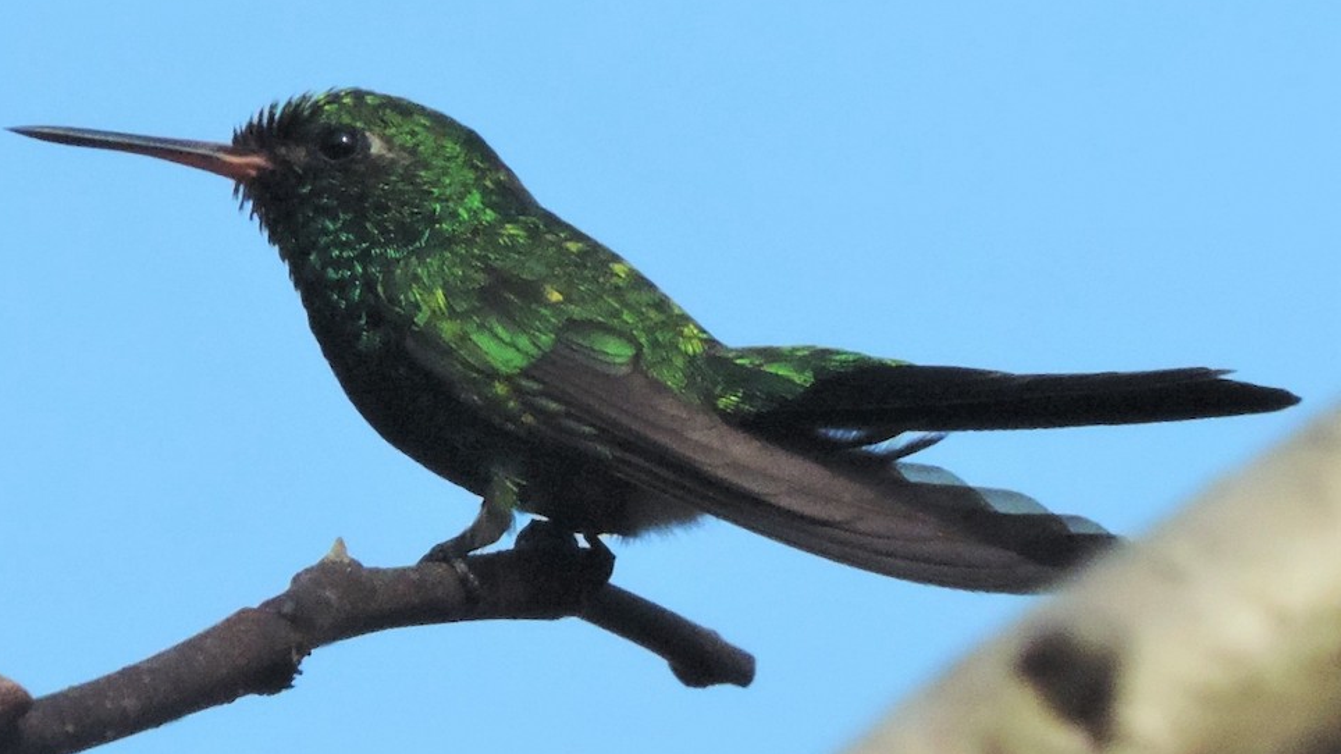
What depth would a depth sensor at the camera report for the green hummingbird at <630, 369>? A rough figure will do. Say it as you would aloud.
twenty-three centimetres
